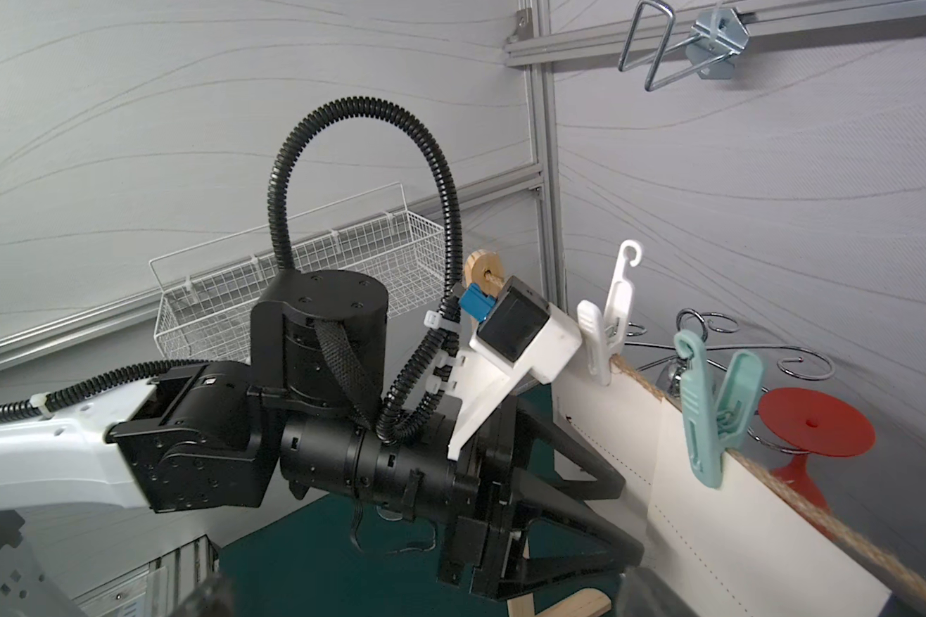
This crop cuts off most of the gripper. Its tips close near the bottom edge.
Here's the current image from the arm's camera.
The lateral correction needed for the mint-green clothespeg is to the right.
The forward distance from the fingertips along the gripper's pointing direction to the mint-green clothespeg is 0.095 m.
